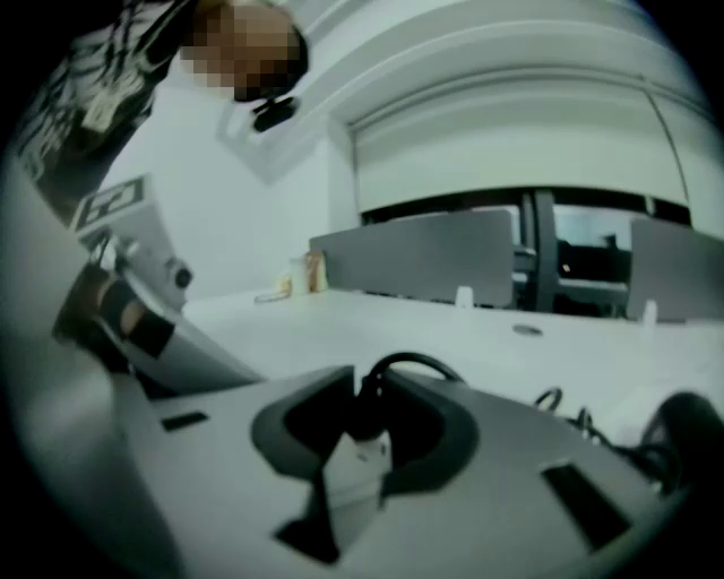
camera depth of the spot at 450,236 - 41.8 cm
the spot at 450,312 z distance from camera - 40.3 cm
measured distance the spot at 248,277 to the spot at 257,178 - 85.4 cm
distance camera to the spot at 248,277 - 118.9 cm
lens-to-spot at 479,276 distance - 38.9 cm
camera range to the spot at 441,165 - 63.9 cm
